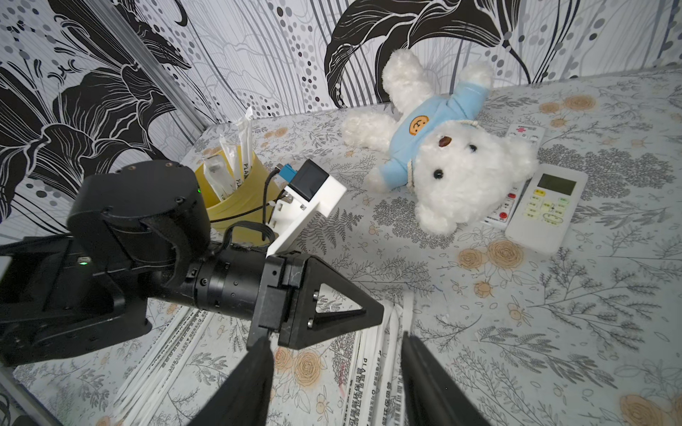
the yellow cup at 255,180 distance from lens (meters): 0.314
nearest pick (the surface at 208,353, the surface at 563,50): surface at 208,353
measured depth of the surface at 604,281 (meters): 0.262
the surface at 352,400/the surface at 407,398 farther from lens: surface at 352,400
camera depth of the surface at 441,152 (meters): 0.292
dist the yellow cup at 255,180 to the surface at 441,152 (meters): 0.238
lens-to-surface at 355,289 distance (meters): 0.207
